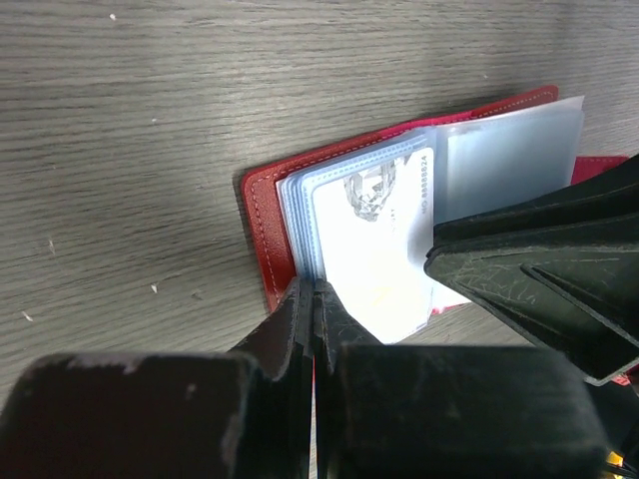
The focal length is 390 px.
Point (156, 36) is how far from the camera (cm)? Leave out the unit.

10.2

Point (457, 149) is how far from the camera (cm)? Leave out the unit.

15.8

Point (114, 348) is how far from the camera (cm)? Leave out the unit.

12.9

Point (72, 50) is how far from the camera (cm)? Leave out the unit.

9.4

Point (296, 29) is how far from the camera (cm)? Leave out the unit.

12.0

